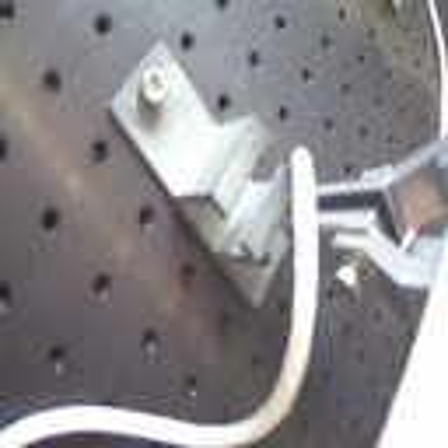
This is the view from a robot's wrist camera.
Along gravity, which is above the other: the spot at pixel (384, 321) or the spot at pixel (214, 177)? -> The spot at pixel (214, 177)
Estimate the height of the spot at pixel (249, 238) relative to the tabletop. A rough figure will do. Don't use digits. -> One inch
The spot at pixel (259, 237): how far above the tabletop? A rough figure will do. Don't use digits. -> One inch
